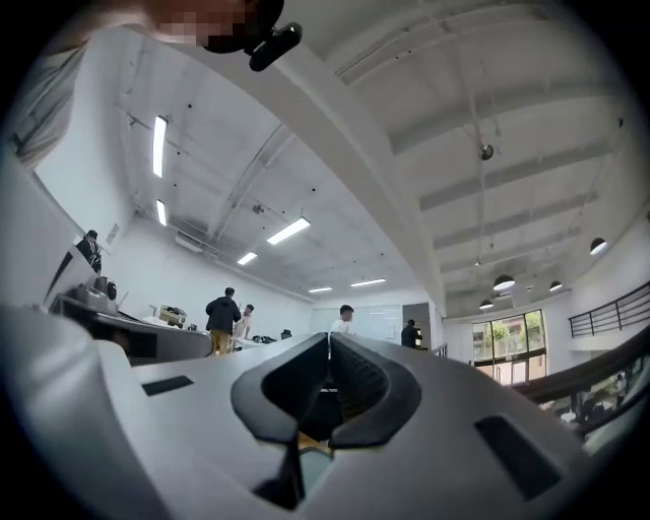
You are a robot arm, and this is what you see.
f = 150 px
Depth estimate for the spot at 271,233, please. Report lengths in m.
approximately 4.356m
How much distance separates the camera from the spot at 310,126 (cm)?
approximately 70.1cm
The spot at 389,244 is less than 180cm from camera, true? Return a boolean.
false
